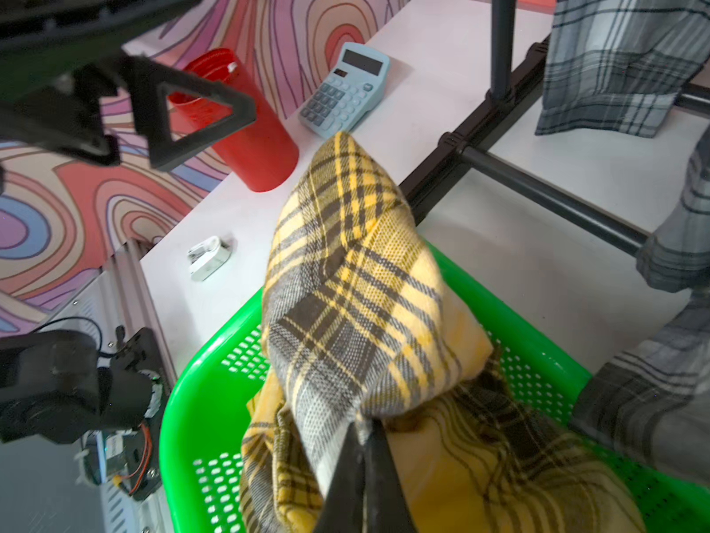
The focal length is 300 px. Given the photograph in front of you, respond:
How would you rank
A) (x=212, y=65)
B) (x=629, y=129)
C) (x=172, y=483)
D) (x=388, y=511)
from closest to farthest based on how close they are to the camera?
1. (x=388, y=511)
2. (x=172, y=483)
3. (x=629, y=129)
4. (x=212, y=65)

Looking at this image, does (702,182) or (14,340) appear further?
(14,340)

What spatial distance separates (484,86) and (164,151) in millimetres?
405

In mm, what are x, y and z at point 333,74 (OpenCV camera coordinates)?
(-35, -307, 513)

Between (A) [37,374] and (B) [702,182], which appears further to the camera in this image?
(A) [37,374]

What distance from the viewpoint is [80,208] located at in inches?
20.01

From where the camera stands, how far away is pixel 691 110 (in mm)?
282

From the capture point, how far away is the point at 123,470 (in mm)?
353

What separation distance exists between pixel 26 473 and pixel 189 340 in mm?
274

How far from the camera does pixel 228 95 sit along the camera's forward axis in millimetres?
214

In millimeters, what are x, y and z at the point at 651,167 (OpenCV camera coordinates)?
(297, -92, 284)

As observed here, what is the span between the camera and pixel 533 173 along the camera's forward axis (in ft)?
1.09

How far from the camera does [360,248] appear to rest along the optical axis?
11.9 centimetres

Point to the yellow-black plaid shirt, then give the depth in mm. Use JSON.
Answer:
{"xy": [353, 276], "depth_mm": 114}

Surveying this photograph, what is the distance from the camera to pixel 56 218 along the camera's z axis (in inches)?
19.60

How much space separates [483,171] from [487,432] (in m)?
0.26

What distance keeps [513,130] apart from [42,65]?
411mm

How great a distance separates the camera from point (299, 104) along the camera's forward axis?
62.0cm
